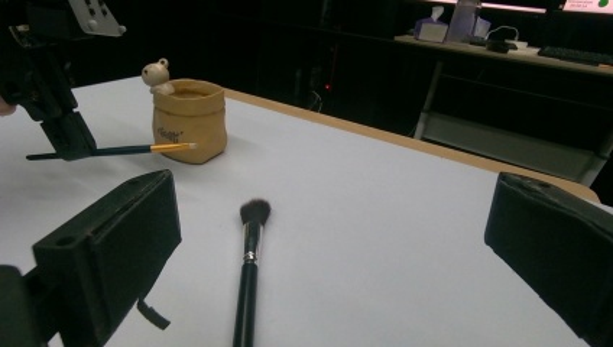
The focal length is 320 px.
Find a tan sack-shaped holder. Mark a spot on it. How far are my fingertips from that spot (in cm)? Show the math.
Where the fingertips would meet: pixel (330, 191), depth ≈ 11.2 cm
Tan sack-shaped holder: pixel (190, 110), depth ≈ 32.3 cm
Forward = object depth - fingertip depth = 32.3 - 11.2 = 21.1 cm
Right of the fingertips ≈ -12.8 cm
Down from the fingertips ≈ -7.1 cm
Total distance = √(forward² + right² + down²) = √(21.1² + (-12.8)² + (-7.1)²) = 25.7 cm
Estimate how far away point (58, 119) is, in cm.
26.2
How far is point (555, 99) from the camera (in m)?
1.335
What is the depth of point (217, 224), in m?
0.270
